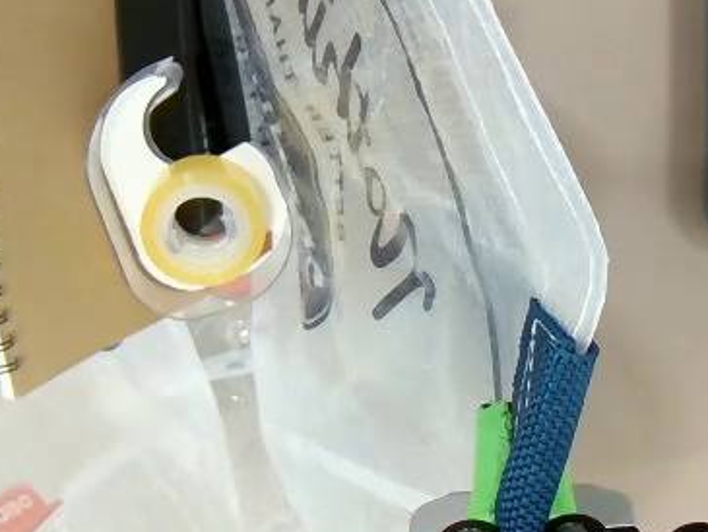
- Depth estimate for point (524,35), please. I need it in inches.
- 11.7 inches.
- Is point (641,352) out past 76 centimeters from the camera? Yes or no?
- No.
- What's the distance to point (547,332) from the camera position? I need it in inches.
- 4.6 inches.
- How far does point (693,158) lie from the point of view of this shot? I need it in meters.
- 0.289 meters.
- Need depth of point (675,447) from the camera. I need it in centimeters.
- 31.3 centimeters.
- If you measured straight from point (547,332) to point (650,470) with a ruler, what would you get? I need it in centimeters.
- 24.7 centimeters.
